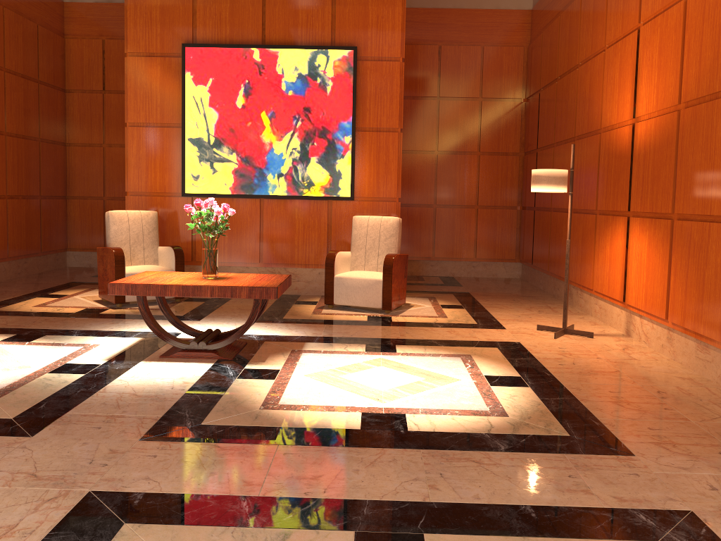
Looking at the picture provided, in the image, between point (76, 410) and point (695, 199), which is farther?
point (695, 199)

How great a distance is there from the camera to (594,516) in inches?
90.2

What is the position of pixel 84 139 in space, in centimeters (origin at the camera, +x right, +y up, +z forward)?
(-419, 160, 946)

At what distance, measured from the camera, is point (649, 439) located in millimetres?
3067

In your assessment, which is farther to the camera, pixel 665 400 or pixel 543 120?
pixel 543 120

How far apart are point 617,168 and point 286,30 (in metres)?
3.91

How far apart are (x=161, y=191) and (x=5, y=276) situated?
2595 mm

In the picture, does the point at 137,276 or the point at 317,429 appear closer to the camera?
the point at 317,429

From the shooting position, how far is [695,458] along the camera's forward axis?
2.85m

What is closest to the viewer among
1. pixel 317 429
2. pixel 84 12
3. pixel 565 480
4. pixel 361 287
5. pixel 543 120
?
pixel 565 480

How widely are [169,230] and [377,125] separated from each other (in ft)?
8.96

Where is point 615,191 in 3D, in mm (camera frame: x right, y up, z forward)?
(2343, 493, 5744)

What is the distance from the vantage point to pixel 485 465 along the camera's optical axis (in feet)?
8.90

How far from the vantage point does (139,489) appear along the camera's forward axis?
243 centimetres

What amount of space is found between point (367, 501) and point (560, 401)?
5.54 ft

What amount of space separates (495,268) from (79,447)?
7.50 m

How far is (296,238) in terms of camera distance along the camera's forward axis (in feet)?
24.0

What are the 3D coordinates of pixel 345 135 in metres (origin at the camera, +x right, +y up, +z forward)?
(-0.17, 1.26, 7.14)

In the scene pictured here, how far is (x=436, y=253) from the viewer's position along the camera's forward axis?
373 inches

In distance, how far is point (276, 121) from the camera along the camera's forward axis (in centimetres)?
714

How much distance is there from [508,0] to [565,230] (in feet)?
13.1

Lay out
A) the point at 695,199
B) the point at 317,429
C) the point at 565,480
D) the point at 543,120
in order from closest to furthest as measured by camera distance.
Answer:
the point at 565,480
the point at 317,429
the point at 695,199
the point at 543,120

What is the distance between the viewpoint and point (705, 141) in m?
4.19
